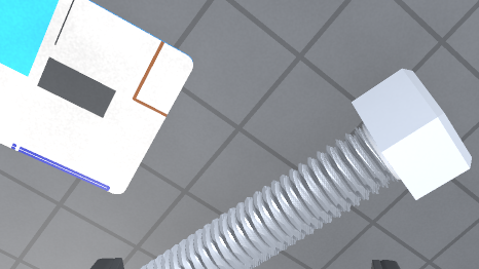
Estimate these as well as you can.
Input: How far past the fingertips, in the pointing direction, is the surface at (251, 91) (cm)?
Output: 2.5 cm
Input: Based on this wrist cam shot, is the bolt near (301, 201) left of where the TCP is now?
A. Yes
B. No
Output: B.
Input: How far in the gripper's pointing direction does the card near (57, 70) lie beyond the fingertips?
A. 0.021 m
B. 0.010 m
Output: A.
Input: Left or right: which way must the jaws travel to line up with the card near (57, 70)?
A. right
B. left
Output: B.
